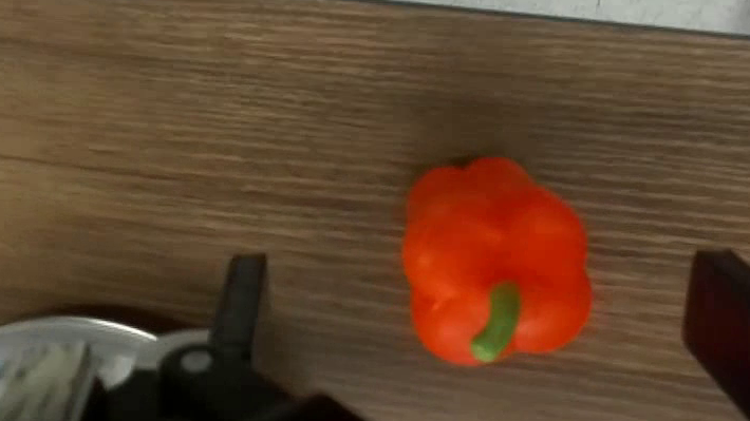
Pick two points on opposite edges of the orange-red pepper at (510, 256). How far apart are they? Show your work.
True size ≈ 4.5 cm
Endpoints: (403, 273), (587, 244)
Size in the image = sqrt((587 - 403)^2 + (273 - 244)^2) = 186 px
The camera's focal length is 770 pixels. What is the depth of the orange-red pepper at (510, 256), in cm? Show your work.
Depth = focal length * true size / size in the image = 770 * 4.5 / 186 = 18.6 cm
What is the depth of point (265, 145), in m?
0.242
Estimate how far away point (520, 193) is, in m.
0.191
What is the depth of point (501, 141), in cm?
23.5
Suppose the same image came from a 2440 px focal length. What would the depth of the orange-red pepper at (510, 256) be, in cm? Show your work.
Depth = focal length * true size / size in the image = 2440 * 4.5 / 186 = 59.0 cm
